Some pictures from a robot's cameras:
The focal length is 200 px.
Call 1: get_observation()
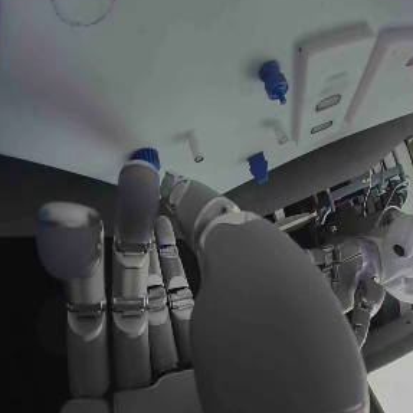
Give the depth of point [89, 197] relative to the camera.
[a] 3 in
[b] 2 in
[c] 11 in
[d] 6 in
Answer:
d
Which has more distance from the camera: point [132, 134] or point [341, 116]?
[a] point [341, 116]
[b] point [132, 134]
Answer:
a
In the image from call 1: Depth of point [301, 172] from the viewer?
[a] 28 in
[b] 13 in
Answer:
b
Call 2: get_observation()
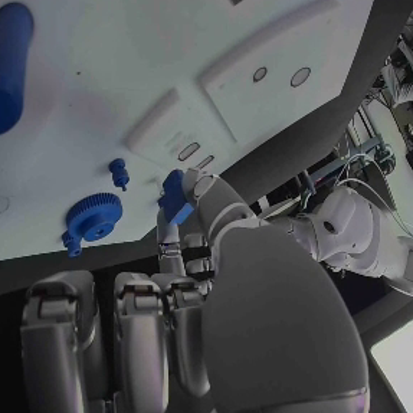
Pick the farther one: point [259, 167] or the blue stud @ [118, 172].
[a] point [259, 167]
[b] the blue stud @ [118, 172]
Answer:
a
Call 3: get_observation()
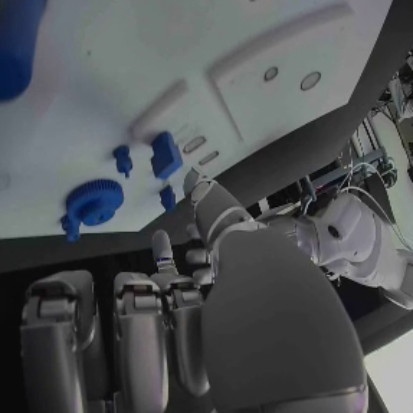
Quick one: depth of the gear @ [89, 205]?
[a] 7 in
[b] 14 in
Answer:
a
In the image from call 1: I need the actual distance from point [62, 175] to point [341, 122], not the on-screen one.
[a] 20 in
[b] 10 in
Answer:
b
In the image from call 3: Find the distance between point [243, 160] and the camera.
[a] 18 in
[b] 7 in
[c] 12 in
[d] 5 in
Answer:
c
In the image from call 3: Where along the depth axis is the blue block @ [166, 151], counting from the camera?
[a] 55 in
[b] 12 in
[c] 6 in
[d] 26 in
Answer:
c
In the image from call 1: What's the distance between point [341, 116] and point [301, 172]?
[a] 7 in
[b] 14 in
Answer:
a
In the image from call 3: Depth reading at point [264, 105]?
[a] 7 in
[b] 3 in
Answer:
a
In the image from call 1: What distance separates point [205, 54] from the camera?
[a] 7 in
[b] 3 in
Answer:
b
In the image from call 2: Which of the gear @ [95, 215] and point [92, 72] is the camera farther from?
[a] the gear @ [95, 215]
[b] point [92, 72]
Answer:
a
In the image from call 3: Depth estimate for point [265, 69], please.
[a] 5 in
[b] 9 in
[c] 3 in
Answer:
a
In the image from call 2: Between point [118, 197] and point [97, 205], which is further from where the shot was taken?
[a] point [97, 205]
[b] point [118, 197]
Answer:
b
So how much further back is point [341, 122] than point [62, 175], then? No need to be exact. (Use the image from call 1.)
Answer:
2 in
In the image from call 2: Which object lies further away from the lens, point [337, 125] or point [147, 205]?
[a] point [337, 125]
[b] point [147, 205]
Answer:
a
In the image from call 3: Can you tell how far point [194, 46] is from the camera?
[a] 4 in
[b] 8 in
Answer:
a
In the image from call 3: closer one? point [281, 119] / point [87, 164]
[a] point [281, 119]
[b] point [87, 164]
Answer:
b
